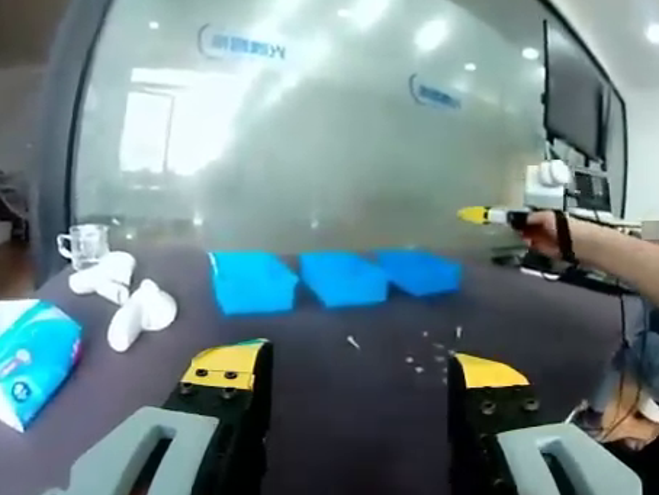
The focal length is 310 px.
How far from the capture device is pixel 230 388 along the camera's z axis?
0.08 meters

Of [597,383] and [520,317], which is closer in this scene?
[597,383]

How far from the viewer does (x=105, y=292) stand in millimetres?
397

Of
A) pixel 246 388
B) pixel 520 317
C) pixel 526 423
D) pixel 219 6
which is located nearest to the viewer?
pixel 526 423

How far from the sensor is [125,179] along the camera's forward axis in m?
0.62

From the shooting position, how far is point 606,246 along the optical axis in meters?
0.31

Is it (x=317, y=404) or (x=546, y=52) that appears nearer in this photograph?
(x=317, y=404)

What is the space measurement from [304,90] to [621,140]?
121.93 inches

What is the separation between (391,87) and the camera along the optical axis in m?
0.82

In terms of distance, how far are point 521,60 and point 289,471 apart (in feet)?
5.30

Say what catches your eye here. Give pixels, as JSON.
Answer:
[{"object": "tissue pack", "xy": [18, 353]}, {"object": "glass cup", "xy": [83, 243]}, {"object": "frosted glass wall", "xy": [325, 128]}]

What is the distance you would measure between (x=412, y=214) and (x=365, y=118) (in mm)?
332

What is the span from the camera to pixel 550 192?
381 millimetres

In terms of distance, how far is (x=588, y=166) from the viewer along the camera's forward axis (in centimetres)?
104.1

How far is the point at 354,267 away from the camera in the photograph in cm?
61.8

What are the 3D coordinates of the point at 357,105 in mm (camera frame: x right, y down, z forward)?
(74, -399, 798)

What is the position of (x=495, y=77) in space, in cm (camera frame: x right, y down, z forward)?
(66.8, -68.9, 98.0)

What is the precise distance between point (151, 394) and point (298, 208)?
0.61 meters
